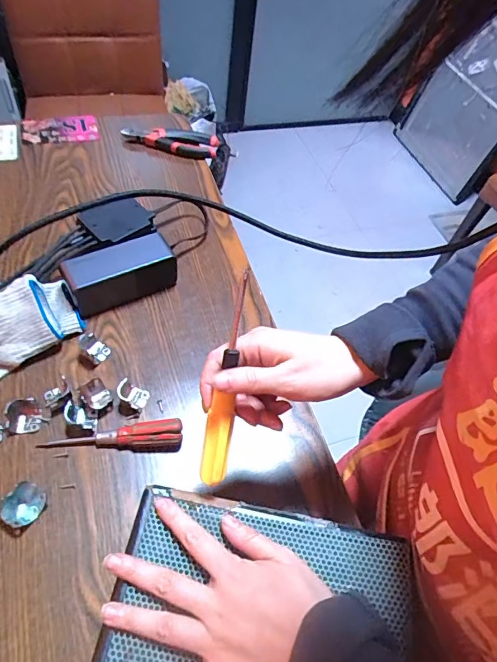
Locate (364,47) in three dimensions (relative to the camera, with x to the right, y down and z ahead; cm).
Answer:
(55.0, -134.7, 208.2)

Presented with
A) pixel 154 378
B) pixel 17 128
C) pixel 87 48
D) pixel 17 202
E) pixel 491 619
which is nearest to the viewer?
pixel 491 619

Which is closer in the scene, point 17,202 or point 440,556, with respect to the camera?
point 440,556

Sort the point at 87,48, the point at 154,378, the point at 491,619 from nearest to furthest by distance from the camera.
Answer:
the point at 491,619 → the point at 154,378 → the point at 87,48

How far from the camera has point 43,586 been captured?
364 millimetres

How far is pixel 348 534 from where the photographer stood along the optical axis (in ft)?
1.060

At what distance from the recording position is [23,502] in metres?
0.389

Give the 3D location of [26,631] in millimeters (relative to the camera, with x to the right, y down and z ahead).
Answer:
(-175, 237, 346)

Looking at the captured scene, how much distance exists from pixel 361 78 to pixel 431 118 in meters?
0.576

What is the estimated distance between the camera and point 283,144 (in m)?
1.937

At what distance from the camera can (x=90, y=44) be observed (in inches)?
42.32

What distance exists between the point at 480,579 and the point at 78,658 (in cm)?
30.0

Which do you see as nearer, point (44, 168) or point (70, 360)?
point (70, 360)

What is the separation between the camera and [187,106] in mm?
1609

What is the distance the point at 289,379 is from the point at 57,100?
1178 mm

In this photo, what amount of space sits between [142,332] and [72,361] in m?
0.083

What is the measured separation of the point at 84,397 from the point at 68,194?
0.329 meters

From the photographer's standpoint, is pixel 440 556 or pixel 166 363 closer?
pixel 440 556

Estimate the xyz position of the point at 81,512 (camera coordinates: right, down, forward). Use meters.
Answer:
(-0.152, 0.165, 0.398)

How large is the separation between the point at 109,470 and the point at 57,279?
9.59 inches

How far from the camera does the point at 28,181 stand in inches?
24.87

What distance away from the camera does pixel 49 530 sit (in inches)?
15.23

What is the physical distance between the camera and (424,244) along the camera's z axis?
2.090 m
